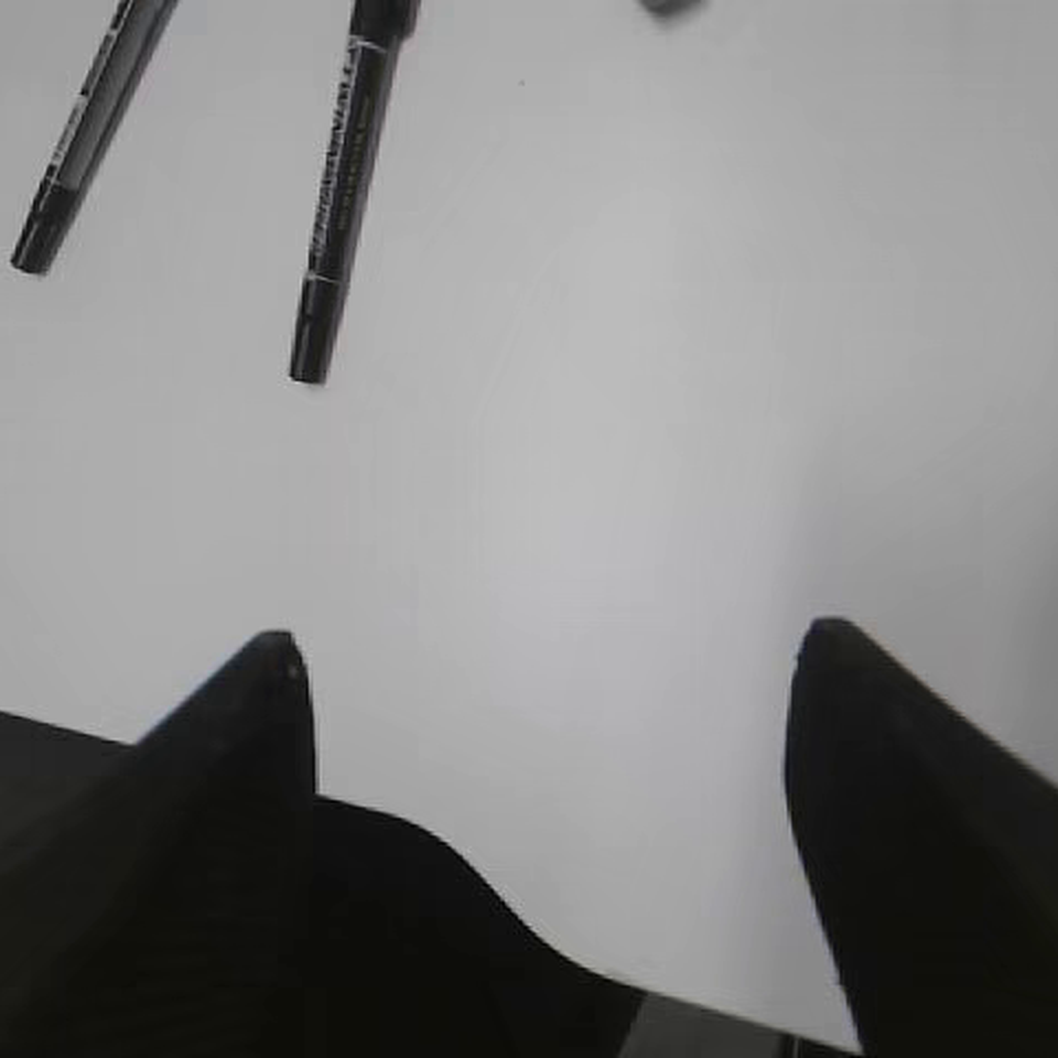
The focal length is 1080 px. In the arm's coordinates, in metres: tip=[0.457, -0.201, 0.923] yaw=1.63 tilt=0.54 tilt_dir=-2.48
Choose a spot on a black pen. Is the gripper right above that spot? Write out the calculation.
Black pen: at (311, 329)
Spot straight below the gripper: (734, 600)
Offset right in the picture ≈ -0.108 m
Offset up in the picture ≈ 0.070 m
Picture right, in the arm's axes = (cos(yaw), sin(yaw)) = (cos(1.63), sin(1.63)) = (-0.059, 0.998)
Picture up, in the arm's axes = (-sin(yaw), cos(yaw)) = (-0.998, -0.059)
Move = offset right × picture right + offset up × picture up = -0.108 × (-0.059, 0.998) + 0.070 × (-0.998, -0.059) = (-0.063, -0.112) m
New position = tip + move = (0.457, -0.201) + (-0.063, -0.112) = (0.394, -0.313) m
Distance to move = √((-0.063)² + (-0.112)²) = 0.129 m
Lined up (within 0.02 m)? 0.129 ≥ 0.02, so no
